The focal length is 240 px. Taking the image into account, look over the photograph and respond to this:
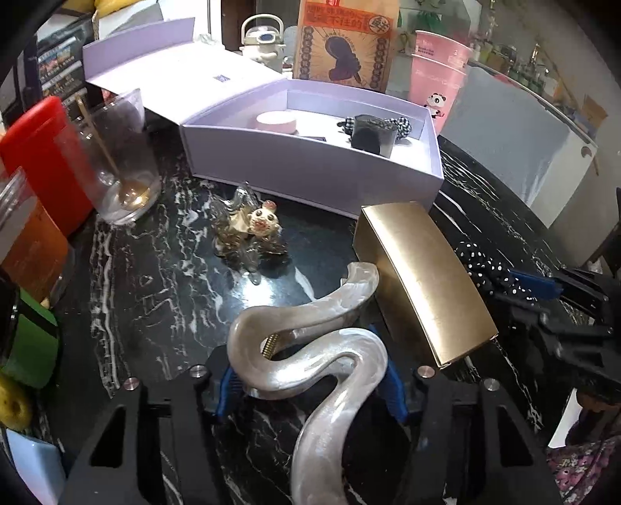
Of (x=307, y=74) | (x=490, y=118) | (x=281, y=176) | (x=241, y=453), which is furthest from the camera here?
(x=490, y=118)

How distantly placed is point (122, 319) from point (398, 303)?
0.174 metres

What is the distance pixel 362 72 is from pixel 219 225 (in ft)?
1.123

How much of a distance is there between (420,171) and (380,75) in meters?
0.290

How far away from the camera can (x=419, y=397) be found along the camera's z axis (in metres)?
0.064

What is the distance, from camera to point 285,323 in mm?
95

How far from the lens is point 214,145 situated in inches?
6.96

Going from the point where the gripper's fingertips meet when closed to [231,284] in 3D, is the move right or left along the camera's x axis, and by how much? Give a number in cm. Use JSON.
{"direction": "left", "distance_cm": 5.0}

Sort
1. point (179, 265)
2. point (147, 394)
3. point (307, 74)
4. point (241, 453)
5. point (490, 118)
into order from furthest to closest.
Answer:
point (490, 118), point (307, 74), point (179, 265), point (241, 453), point (147, 394)

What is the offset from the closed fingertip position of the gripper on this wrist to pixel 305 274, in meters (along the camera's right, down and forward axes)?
(-0.003, -0.027, 0.022)

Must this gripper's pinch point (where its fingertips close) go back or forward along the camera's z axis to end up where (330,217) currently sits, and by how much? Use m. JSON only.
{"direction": "forward", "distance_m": 0.055}

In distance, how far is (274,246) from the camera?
15.1 cm

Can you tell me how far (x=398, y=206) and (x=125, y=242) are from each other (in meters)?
0.217

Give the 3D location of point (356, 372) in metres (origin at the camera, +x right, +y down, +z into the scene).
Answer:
(0.017, 0.040, 0.079)

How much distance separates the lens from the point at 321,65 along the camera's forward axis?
276 millimetres

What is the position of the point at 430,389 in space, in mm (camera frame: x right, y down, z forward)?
(40, 42, 64)

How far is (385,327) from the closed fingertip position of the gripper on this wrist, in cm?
4.5

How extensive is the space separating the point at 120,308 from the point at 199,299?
0.065m

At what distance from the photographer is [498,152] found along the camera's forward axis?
0.562m

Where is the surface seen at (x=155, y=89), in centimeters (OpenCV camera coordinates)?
(-17.1, -19.2, 16.9)

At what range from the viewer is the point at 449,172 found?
25.4 cm

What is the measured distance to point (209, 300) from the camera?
138 millimetres

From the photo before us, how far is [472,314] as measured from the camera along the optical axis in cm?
9.7

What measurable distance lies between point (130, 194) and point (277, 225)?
0.141 metres

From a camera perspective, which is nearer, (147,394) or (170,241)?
(147,394)

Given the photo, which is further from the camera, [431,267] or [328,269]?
[328,269]

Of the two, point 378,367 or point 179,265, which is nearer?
point 378,367
